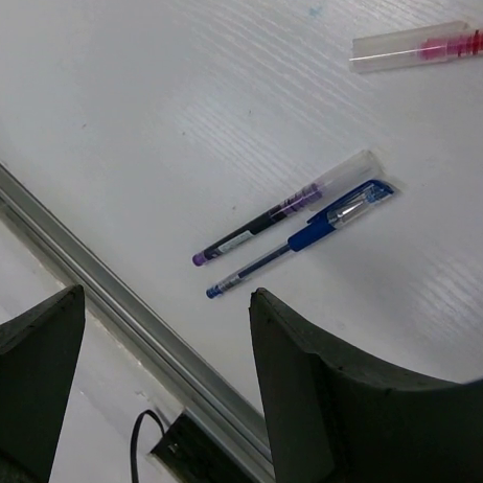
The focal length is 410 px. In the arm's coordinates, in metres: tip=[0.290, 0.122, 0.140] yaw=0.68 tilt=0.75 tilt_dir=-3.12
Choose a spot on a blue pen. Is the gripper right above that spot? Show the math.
Blue pen: at (373, 192)
Where the gripper would land: (297, 205)
Gap right in the picture ≈ 0.040 m
Gap up in the picture ≈ 0.016 m
Picture right, in the arm's axes = (cos(yaw), sin(yaw)) = (cos(0.68), sin(0.68)) = (0.778, 0.629)
Picture up, in the arm's axes = (-sin(yaw), cos(yaw)) = (-0.629, 0.778)
Move = gap right × picture right + gap up × picture up = 0.040 × (0.778, 0.629) + 0.016 × (-0.629, 0.778) = (0.021, 0.038) m
New position = tip + move = (0.290, 0.122) + (0.021, 0.038) = (0.311, 0.160) m
Distance to move = √(0.021² + 0.038²) = 0.043 m
Lined up (within 0.02 m)? 0.043 ≥ 0.02, so no
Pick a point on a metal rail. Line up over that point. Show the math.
Metal rail: at (220, 410)
Where the gripper would land: (297, 205)
Gap right in the picture ≈ -0.051 m
Gap up in the picture ≈ -0.209 m
Picture right, in the arm's axes = (cos(yaw), sin(yaw)) = (cos(0.68), sin(0.68)) = (0.778, 0.629)
Picture up, in the arm's axes = (-sin(yaw), cos(yaw)) = (-0.629, 0.778)
Move = gap right × picture right + gap up × picture up = -0.051 × (0.778, 0.629) + (-0.209) × (-0.629, 0.778) = (0.092, -0.195) m
New position = tip + move = (0.290, 0.122) + (0.092, -0.195) = (0.382, -0.073) m
Distance to move = √(0.092² + (-0.195)²) = 0.216 m
Lined up before the move (within 0.02 m)? 0.216 ≥ 0.02, so no
